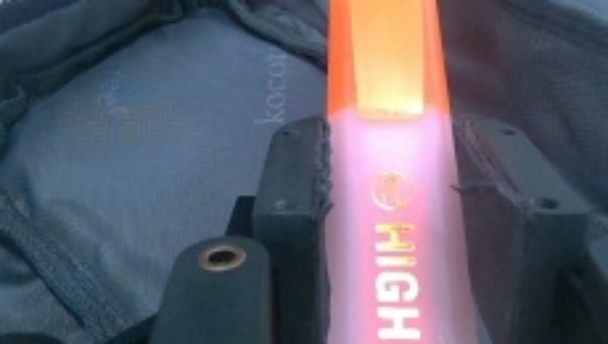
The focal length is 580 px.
Q: distance from camera to point 99,324?
A) 13.5 centimetres
B) 8.8 centimetres
A: A
Q: Which lies at the greater depth: the orange highlighter at pixel 387,252 or point 162,168?
A) point 162,168
B) the orange highlighter at pixel 387,252
A: A
Q: Identify whichever of point 421,154 and point 48,242 lies farther from the camera.
A) point 421,154
B) point 48,242
A: B
Q: am i right that point 527,302 is further from camera than point 91,210
A) No
B) Yes
A: A
